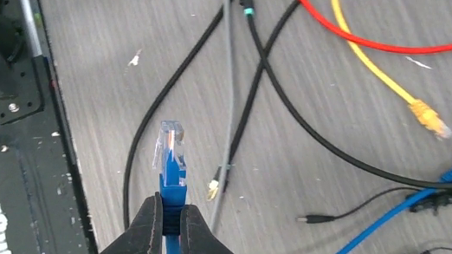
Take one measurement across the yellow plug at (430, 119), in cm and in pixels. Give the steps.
Real size ≈ 4.3 cm
Edge pixels: (413, 102), (448, 137)
Size in pixels = √((448 - 413)² + (137 - 102)²) = 49 px
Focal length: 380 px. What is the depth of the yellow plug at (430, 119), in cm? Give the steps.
Distance = focal length · real size / size in pixels = 380 · 4.3 / 49 = 33.3 cm
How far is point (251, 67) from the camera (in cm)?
40.1
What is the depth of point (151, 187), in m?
0.420
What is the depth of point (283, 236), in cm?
38.1
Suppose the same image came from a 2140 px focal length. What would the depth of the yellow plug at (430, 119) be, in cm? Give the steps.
Distance = focal length · real size / size in pixels = 2140 · 4.3 / 49 = 187.8 cm
